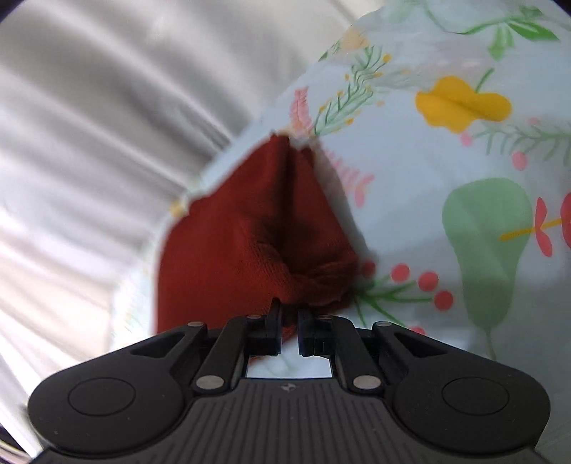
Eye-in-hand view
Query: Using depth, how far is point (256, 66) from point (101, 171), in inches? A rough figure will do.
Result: Roughly 14 inches.
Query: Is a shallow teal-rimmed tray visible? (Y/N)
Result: N
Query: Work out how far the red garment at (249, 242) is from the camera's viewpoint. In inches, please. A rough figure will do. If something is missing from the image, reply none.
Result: It's 6 inches away.
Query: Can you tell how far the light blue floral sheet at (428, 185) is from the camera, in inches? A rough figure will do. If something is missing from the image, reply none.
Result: The depth is 6 inches.
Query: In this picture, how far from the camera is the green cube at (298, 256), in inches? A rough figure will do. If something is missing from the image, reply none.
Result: none
